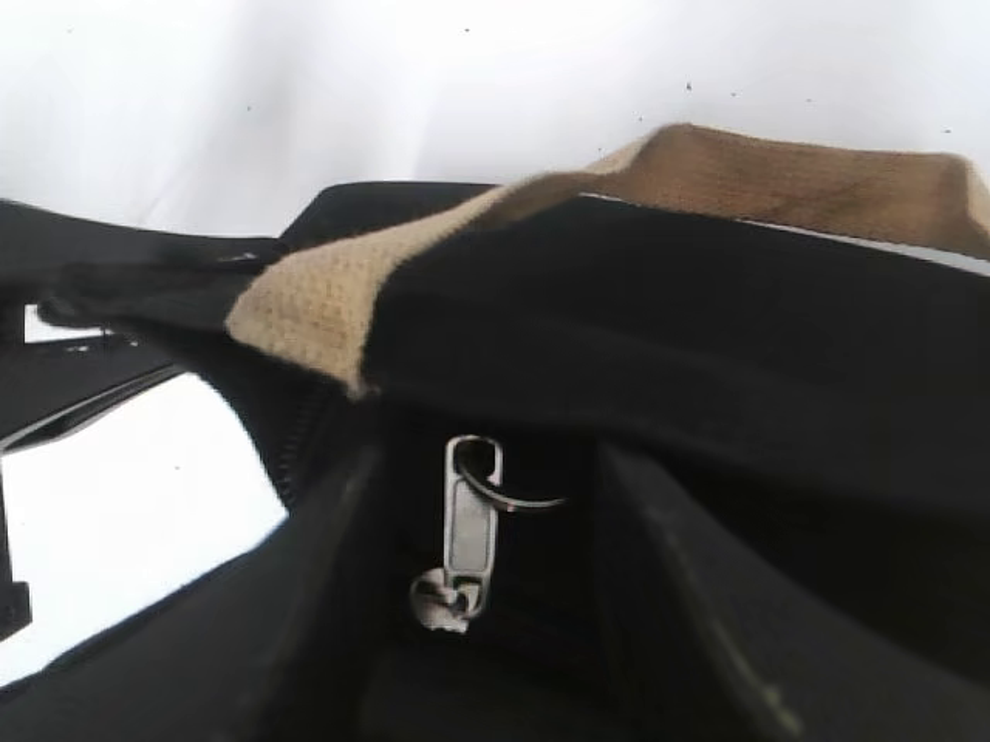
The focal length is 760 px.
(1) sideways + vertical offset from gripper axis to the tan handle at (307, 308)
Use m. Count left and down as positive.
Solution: 0.028, -0.029
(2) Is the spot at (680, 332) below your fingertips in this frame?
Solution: no
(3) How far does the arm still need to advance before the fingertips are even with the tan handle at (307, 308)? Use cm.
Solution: 1.1
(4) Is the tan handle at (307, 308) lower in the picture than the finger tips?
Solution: no
